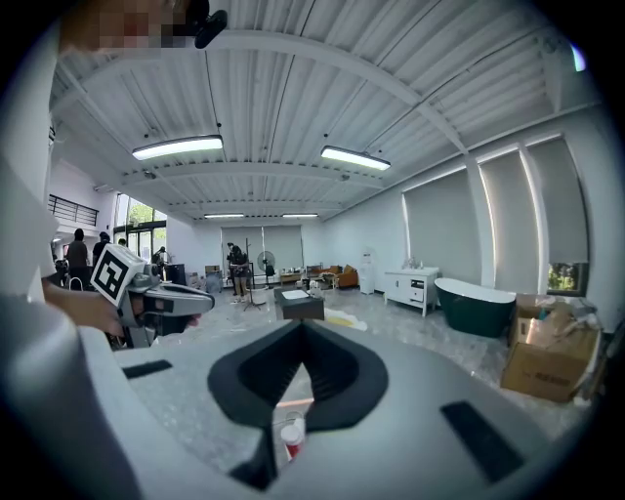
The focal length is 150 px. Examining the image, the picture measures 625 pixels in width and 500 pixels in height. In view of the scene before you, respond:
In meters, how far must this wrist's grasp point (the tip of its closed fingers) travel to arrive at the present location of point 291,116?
2.267

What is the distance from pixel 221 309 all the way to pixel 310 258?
12.937ft

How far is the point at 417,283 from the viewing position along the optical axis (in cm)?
248.1

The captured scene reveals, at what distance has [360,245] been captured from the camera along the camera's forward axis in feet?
15.662

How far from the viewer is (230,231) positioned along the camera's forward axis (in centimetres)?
559.1

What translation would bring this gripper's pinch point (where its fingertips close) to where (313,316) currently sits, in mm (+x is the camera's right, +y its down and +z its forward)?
(87, 789, 1622)

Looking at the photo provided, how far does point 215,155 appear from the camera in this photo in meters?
2.008

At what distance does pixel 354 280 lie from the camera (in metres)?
4.894

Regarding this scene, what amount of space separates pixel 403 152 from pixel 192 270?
7.702 metres

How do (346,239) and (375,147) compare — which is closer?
(375,147)

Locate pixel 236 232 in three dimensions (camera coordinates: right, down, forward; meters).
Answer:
(-2.891, -0.659, 5.682)

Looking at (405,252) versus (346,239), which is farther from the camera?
(346,239)

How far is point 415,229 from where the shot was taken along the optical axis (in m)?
3.044

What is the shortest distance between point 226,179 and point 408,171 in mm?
4075

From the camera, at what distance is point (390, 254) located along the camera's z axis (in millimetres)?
3706

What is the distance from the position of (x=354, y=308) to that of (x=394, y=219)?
8.168 ft

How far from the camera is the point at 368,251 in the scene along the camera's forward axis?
439.6 cm

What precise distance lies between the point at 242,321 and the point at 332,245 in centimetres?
460.6

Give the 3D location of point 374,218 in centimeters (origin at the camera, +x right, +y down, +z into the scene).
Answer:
(201.6, -92.6, 416.3)

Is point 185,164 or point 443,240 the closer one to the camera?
point 185,164

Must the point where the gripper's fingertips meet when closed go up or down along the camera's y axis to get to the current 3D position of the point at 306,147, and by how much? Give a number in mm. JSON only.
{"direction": "up", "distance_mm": 1753}

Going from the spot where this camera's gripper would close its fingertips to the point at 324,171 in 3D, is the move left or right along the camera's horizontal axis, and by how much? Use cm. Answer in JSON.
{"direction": "right", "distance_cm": 36.7}

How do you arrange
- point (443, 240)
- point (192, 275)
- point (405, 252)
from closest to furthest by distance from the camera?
point (443, 240)
point (405, 252)
point (192, 275)

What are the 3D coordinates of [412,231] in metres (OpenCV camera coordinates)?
(2.546, -0.414, 3.121)

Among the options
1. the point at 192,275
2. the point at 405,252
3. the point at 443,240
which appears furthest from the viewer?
the point at 192,275

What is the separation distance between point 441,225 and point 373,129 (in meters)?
2.325

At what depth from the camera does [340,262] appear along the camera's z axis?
5854 mm
